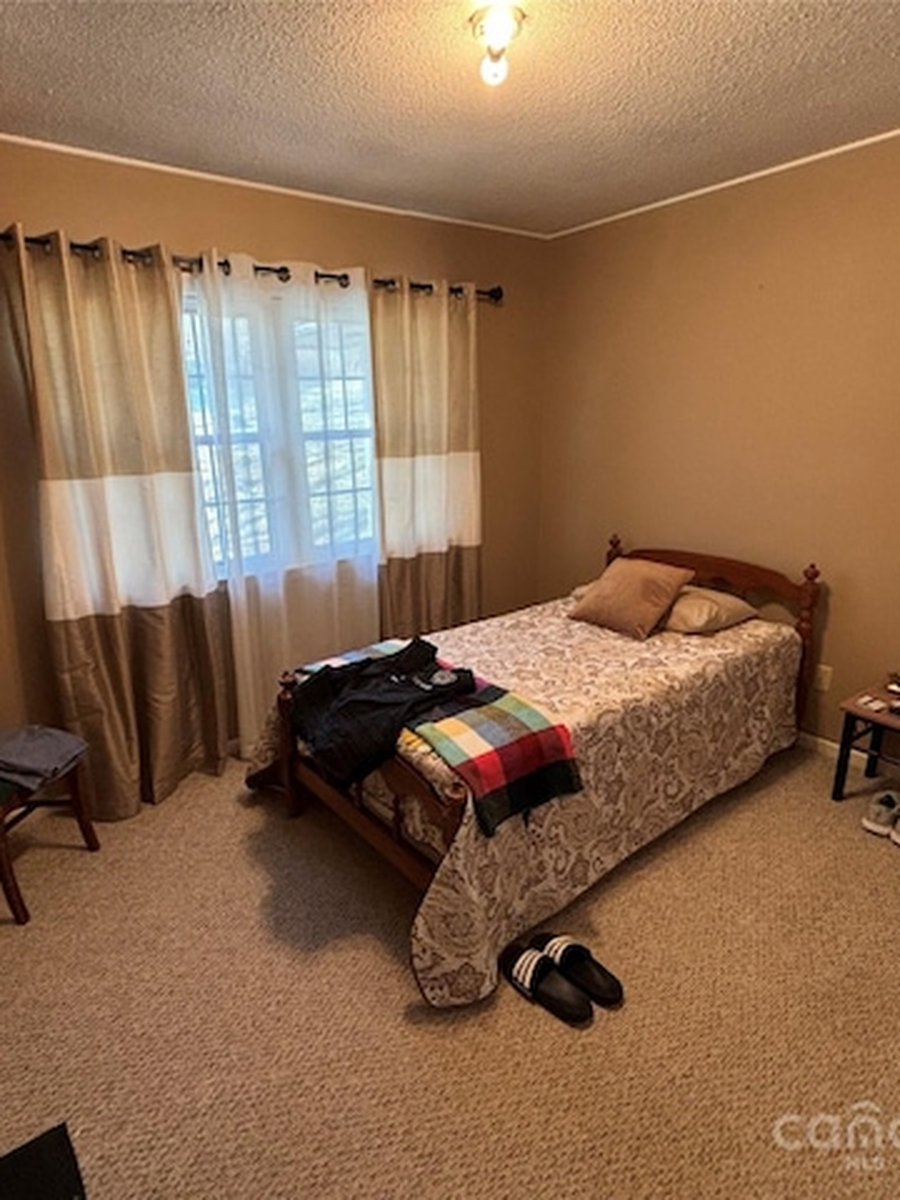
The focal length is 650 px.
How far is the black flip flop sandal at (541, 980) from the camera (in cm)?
176.0
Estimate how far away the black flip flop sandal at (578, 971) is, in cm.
180.4
